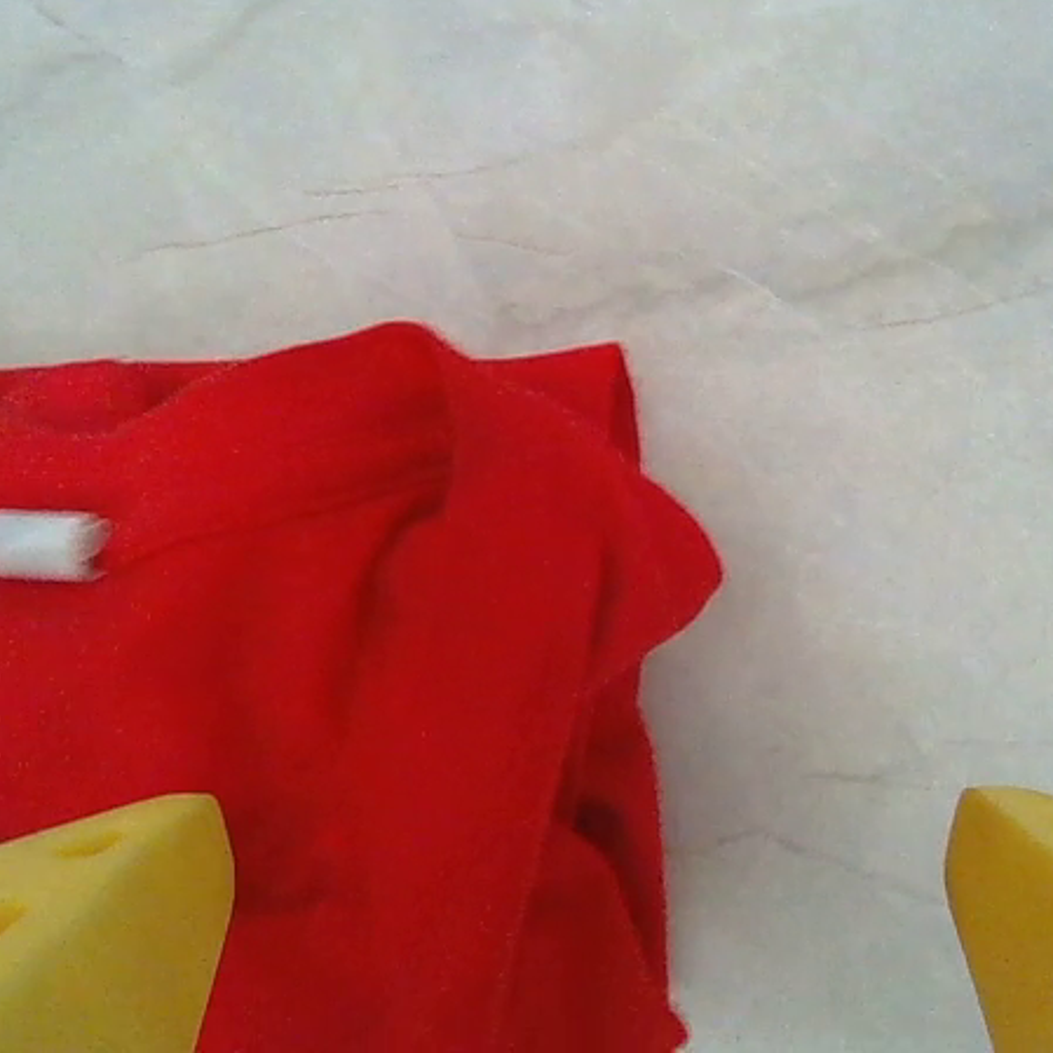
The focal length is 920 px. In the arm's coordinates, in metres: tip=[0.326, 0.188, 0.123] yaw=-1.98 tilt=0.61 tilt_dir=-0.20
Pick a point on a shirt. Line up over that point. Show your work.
Shirt: at (256, 702)
Where the gripper would land: (652, 730)
Error right in the image ≈ -0.062 m
Error up in the image ≈ 0.009 m
Image right, in the arm's axes = (cos(yaw), sin(yaw)) = (cos(-1.98), sin(-1.98)) = (-0.398, -0.917)
Image up, in the arm's axes = (-sin(yaw), cos(yaw)) = (0.917, -0.398)
Move = error right × image right + error up × image up = -0.062 × (-0.398, -0.917) + 0.009 × (0.917, -0.398) = (0.033, 0.053) m
Goal = tip + move = (0.326, 0.188) + (0.033, 0.053) = (0.359, 0.241) m
Distance to move = √(0.033² + 0.053²) = 0.062 m
Already lined up (within 0.02 m)? 0.062 ≥ 0.02, so no
